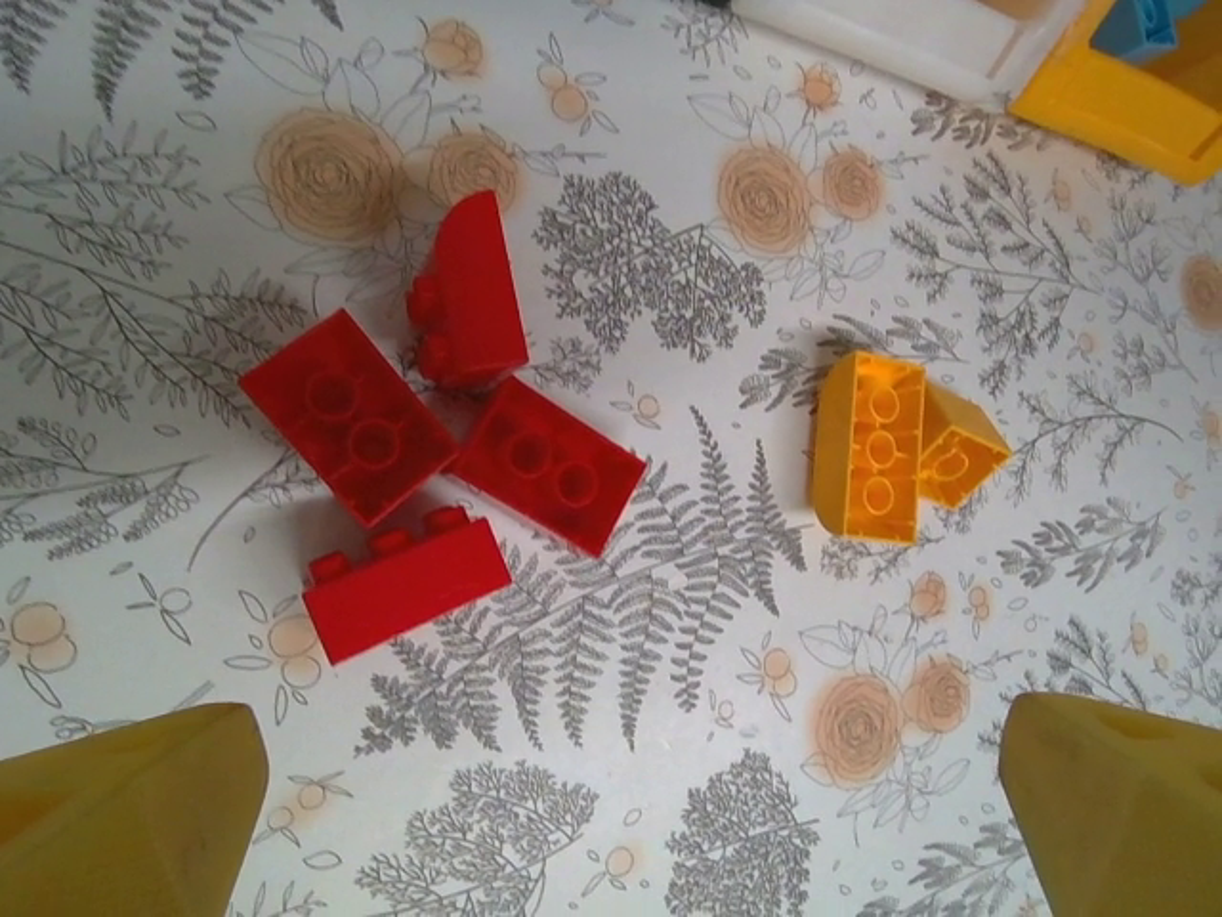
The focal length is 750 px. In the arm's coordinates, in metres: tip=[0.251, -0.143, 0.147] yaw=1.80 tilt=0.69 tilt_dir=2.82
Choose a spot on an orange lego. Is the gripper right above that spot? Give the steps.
Orange lego: at (871, 402)
Going straight down, the gripper lands at: (446, 630)
Error right in the picture ~ 0.145 m
Error up in the picture ~ 0.073 m
Picture right, in the arm's axes = (cos(yaw), sin(yaw)) = (cos(1.80), sin(1.80)) = (-0.227, 0.974)
Picture up, in the arm's axes = (-sin(yaw), cos(yaw)) = (-0.974, -0.227)
Move = error right * picture right + error up * picture up = 0.145 * (-0.227, 0.974) + 0.073 * (-0.974, -0.227) = (-0.104, 0.125) m
Target = tip + move = (0.251, -0.143) + (-0.104, 0.125) = (0.147, -0.018) m
Length of the move = sqrt((-0.104)**2 + 0.125**2) = 0.163 m
Lined up (within 0.02 m)? 0.163 >= 0.02, so no
